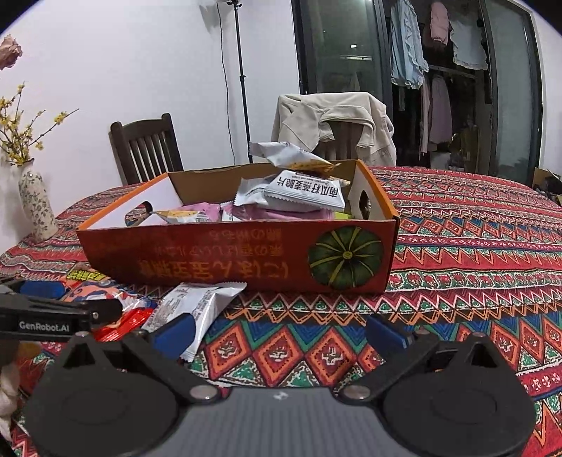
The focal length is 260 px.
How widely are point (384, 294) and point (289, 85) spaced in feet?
6.077

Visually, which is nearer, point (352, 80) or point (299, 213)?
point (299, 213)

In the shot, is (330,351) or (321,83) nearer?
(330,351)

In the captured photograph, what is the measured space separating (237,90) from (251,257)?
1.766 meters

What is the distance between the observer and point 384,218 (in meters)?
0.202

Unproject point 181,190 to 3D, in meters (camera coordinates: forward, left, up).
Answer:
(0.430, 0.179, 0.113)

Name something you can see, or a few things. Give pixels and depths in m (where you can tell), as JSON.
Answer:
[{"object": "white packet", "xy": [197, 309]}, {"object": "red pumpkin-printed box", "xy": [239, 256], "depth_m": 0.211}]

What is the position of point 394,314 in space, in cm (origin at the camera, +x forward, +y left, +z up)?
(19.2, -9.0, -4.8)

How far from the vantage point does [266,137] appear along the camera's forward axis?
1.743 meters

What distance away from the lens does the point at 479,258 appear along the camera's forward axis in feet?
0.793

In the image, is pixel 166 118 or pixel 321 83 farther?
pixel 321 83

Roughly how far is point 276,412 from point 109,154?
1.021 metres

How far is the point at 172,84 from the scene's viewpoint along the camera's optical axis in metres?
1.044

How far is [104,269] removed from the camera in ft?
0.824

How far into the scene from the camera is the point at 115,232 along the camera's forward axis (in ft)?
0.707

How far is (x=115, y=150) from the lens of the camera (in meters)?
0.776

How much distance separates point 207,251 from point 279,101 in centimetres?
107.5

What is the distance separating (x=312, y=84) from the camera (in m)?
1.642
